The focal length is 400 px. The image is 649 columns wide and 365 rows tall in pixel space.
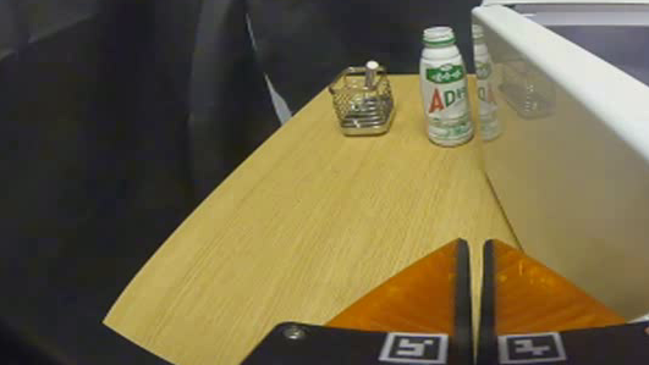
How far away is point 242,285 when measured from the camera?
426 mm

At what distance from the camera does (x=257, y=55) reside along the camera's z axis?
3.397 feet

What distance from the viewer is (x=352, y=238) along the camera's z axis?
1.429 feet

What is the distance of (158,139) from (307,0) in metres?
0.539

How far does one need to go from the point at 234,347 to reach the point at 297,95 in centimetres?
88.2

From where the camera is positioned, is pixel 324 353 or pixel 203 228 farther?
pixel 203 228

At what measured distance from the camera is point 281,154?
623 millimetres

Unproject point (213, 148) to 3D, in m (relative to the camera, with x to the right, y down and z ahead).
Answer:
(-0.289, -0.084, 0.998)

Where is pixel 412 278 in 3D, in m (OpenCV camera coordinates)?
(0.026, 0.036, 0.124)

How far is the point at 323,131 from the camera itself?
2.100 ft

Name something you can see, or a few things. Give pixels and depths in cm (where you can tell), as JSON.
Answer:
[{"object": "microwave door", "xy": [639, 191]}, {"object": "white bottle", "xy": [445, 89], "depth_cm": 47.2}, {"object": "wooden desk", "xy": [322, 227], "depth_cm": 46.5}, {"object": "small wire basket", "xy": [363, 101]}]

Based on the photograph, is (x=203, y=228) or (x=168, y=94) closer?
(x=203, y=228)

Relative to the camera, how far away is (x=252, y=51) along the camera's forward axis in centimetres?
101.7

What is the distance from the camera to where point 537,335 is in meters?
0.076

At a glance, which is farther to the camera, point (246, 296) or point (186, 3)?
point (186, 3)

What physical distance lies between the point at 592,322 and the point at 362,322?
0.196 ft

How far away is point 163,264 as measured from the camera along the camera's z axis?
1.607 ft

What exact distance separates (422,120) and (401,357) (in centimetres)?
54.0
